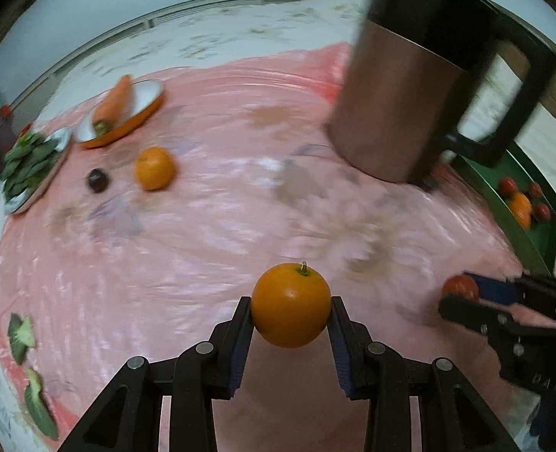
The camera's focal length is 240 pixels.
Say whether the tall metal jug @ [399, 98] is located less than 300 mm from the camera that shot this.
Yes.
what depth is the orange @ [290, 305] at
Use millimeters.
94 mm.
Which is closer: the surface at [259, 387], the small dark fruit @ [97, 180]?
The surface at [259, 387].
Length of the straight line joining the orange @ [290, 305] and the surface at [435, 193]? Use millimeters.
233 mm.
Is the orange-rimmed dish @ [142, 110] set back farther from the camera than the pink plastic sheet @ [211, 229]?
Yes.
What's the range from the camera to the surface at [349, 132]? Use millimeters.
234 mm.
Camera distance of the surface at [117, 119]? Use millimeters.
255 mm.
